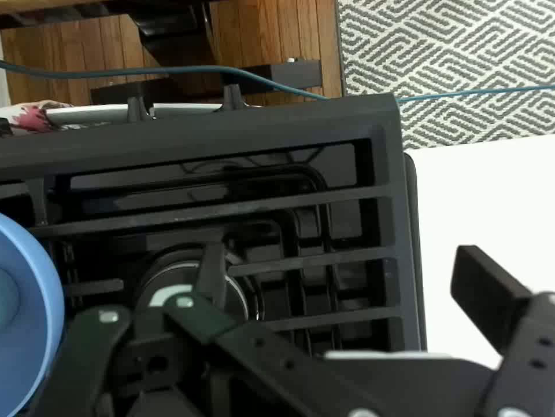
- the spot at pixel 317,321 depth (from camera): 357 mm.
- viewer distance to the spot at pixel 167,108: 497 mm.
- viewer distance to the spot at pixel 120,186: 368 mm.
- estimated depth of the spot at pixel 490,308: 138 mm.
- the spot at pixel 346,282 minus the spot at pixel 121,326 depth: 295 mm.
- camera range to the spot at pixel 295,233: 397 mm.
